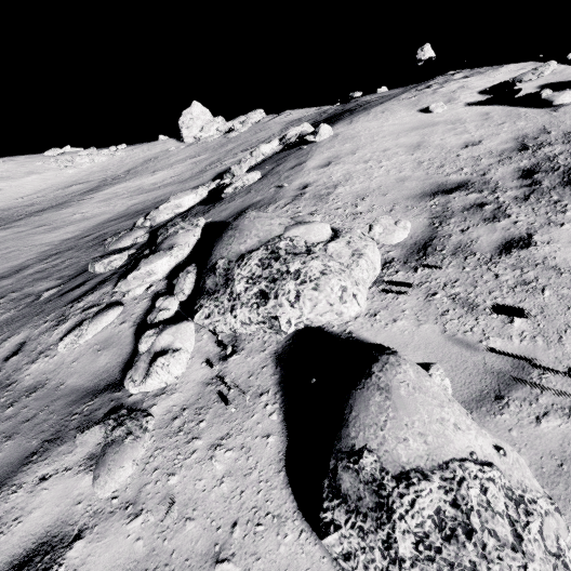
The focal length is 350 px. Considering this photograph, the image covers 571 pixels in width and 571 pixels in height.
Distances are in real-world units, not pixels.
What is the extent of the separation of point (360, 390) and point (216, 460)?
1455 mm

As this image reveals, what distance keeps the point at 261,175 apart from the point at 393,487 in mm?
8840

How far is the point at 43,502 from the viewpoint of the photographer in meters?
3.28

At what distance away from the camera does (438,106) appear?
10159mm

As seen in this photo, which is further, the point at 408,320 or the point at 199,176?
the point at 199,176

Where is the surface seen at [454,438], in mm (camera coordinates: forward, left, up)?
(2451, -1183, -1060)

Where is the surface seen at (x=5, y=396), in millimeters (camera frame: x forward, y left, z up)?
(5038, 3929, -1542)

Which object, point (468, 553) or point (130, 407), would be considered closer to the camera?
point (468, 553)

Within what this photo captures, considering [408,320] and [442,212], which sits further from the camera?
[442,212]

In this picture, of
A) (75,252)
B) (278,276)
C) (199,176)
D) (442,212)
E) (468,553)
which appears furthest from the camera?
(199,176)

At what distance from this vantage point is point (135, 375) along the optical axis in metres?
4.24

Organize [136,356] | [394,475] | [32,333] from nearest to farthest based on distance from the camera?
[394,475]
[136,356]
[32,333]

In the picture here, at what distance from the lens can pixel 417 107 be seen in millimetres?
10914

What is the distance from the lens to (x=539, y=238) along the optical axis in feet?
14.8

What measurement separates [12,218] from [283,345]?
22566 mm

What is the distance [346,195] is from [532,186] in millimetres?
3107

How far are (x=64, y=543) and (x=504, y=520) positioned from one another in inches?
129

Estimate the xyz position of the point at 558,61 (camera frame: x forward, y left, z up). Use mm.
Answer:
(11561, -9591, 7897)

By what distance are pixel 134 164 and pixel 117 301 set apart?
26.2m

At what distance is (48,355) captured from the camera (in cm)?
554

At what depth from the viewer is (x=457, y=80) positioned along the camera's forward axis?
39.1 ft

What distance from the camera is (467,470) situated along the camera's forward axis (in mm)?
2286

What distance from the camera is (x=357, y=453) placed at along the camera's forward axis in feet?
8.46
